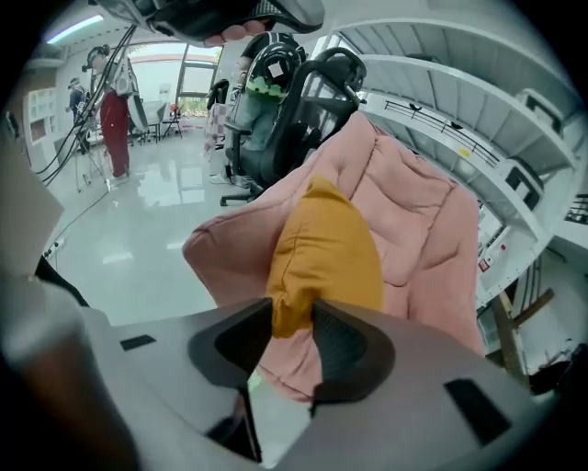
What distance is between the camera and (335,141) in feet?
1.213

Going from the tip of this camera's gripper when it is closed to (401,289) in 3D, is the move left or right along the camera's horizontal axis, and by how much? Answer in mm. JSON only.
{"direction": "right", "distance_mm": 376}

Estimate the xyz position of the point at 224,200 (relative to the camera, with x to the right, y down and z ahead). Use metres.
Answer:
(-0.568, -0.273, 1.051)

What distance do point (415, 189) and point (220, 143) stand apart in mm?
1592

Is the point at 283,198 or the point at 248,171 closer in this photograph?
the point at 283,198

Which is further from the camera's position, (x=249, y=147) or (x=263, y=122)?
(x=249, y=147)

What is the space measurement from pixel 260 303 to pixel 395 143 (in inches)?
25.41

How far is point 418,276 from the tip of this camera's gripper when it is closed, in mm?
518

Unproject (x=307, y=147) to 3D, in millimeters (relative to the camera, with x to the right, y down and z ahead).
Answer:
(73, -461, 674)

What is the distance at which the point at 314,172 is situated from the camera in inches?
12.81

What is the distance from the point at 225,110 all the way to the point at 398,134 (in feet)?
5.058

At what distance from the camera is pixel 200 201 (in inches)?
42.58

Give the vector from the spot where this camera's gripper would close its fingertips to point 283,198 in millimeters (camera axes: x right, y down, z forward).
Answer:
(-11, -112, 122)

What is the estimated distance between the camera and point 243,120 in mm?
944

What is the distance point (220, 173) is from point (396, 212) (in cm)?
159.4

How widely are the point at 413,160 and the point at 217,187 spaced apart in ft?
4.961

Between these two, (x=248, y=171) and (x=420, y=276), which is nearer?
(x=420, y=276)

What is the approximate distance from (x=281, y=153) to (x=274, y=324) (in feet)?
2.359

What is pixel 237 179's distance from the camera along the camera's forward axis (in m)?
1.313

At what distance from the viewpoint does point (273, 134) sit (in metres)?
0.576

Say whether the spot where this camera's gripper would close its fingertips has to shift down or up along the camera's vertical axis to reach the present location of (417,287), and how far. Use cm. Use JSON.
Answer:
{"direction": "down", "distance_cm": 12.4}

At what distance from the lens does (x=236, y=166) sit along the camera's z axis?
73.9cm

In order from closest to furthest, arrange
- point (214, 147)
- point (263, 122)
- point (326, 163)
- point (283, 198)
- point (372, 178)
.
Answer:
point (283, 198) < point (326, 163) < point (372, 178) < point (263, 122) < point (214, 147)

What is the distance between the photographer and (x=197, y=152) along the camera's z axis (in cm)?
172.6

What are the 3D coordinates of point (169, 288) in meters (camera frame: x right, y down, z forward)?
(-0.719, 0.319, 0.608)

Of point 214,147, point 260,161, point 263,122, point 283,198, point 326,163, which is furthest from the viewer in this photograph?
point 214,147

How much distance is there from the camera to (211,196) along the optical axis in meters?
1.146
